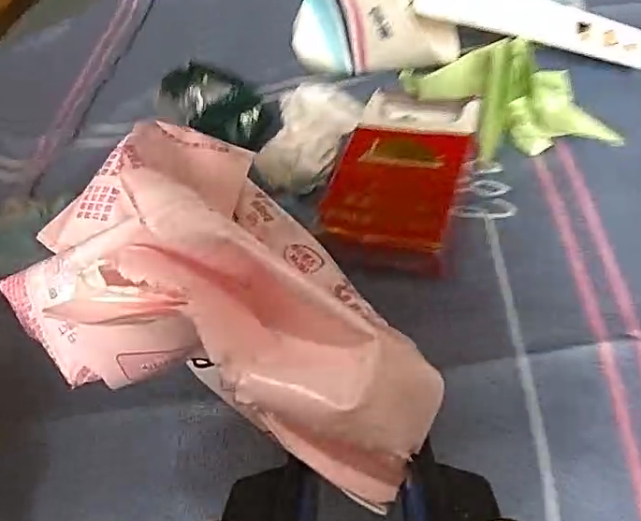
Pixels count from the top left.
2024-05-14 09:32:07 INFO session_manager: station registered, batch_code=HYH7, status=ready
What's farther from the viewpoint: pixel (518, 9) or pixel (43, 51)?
It's pixel (43, 51).
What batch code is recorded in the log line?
The recorded batch code is HYH7.
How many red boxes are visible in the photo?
There is one red box visible.
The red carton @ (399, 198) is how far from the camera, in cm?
Somewhere near 23.4cm.
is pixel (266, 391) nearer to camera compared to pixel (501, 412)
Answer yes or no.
yes
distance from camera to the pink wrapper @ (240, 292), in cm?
9.4cm from the camera.
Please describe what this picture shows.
The picture shows a gripper at a crumpled pink plastic package, with a red box, a paper cup and several crumpled pieces of litter lying nearby on a dark, striped cloth.
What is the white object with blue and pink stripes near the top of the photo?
It appears to be a paper cup lying on its side.
